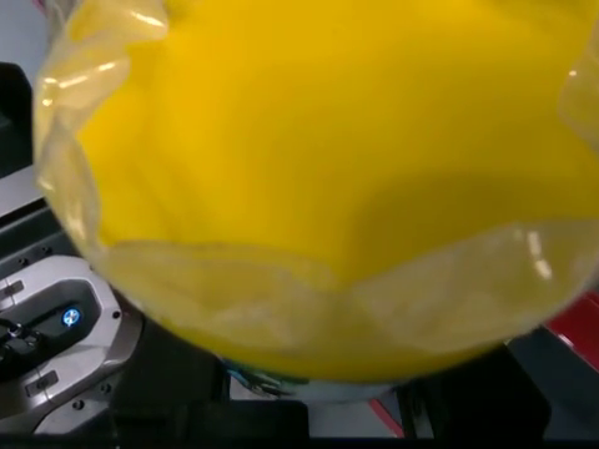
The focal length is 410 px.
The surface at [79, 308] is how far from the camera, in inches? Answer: 15.9 in.
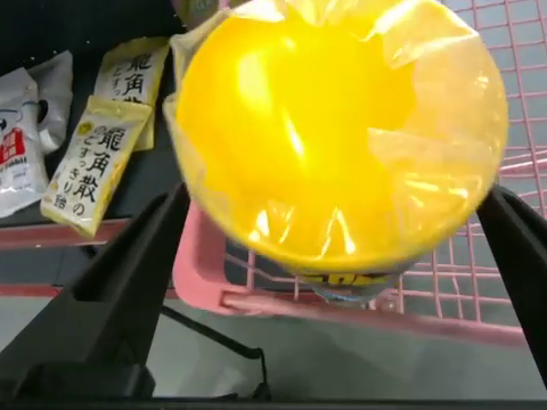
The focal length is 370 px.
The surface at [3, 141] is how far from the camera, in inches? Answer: 23.9 in.
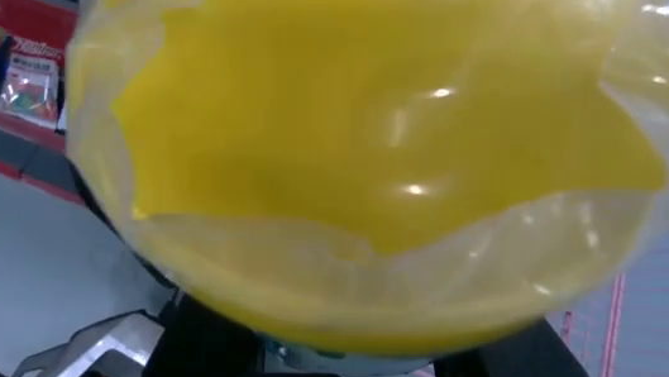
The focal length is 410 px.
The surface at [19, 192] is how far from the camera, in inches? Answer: 44.6 in.
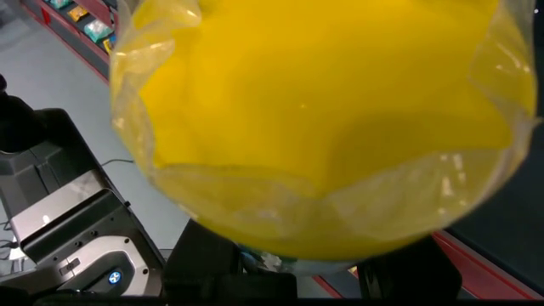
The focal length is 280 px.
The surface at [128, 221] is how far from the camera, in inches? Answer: 18.3 in.
